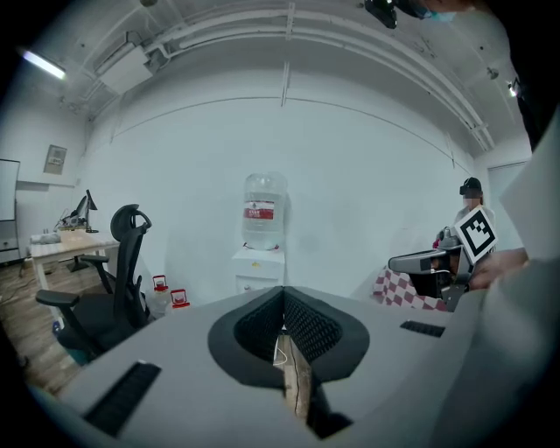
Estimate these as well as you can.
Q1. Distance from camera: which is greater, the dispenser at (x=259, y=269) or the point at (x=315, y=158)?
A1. The point at (x=315, y=158).

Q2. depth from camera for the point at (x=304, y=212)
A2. About 89.1 cm.

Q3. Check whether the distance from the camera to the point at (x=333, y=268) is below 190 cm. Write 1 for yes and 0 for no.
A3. 1

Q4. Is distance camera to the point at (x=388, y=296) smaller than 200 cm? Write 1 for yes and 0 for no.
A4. 1

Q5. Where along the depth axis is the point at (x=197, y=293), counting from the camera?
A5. About 91.0 cm.

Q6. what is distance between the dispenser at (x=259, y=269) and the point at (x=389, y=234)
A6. About 105.8 cm.

